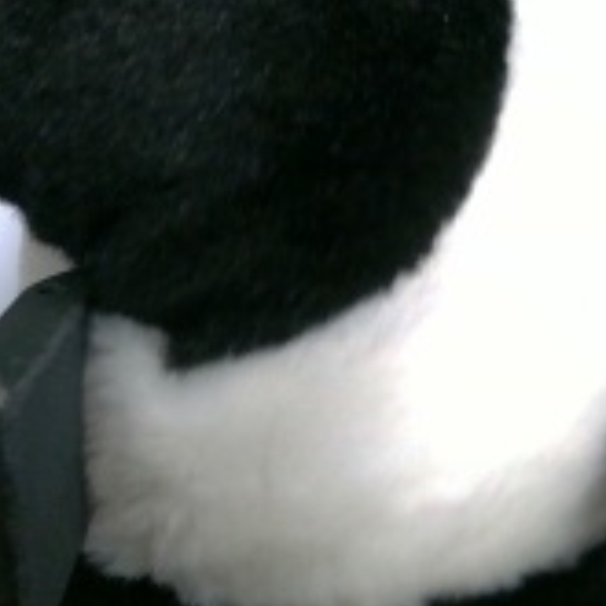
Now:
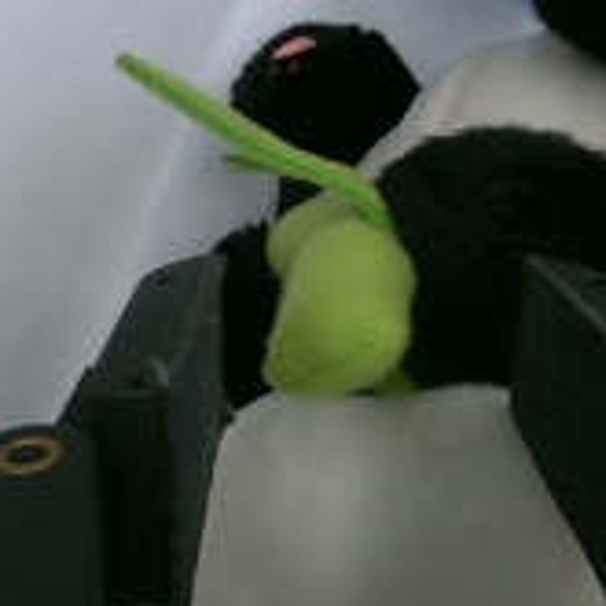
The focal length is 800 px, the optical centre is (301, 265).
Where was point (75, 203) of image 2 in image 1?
hidden
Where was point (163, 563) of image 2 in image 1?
on the gripper
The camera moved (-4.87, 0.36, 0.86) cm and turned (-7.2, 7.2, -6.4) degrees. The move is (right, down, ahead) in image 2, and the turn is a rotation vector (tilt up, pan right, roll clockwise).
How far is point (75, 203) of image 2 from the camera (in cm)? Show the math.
In image 1: hidden, so can't triangulate
Estimated depth ~ 23.6 cm
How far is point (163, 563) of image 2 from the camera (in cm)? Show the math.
In image 1: it moves with the camera, so can't triangulate
Estimated depth ~ 7.4 cm
